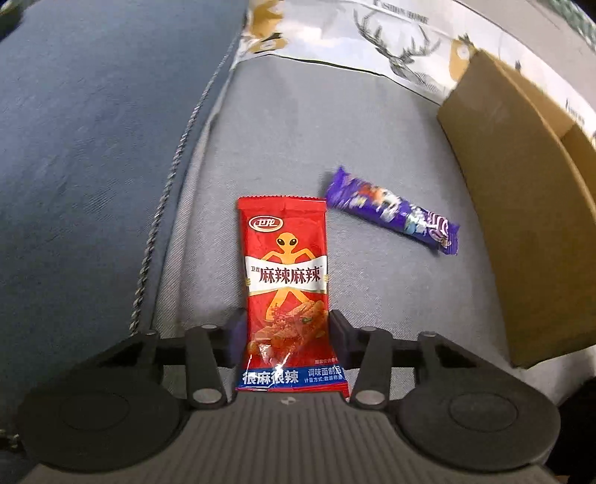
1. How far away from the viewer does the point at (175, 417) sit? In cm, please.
roughly 5.0 centimetres
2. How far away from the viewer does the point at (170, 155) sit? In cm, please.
roughly 16.3 centimetres
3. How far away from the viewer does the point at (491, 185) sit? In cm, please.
roughly 22.4 centimetres
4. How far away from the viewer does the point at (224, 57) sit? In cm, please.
roughly 25.7 centimetres
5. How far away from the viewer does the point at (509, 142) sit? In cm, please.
roughly 19.4 centimetres
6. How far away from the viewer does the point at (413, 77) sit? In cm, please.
roughly 36.1 centimetres
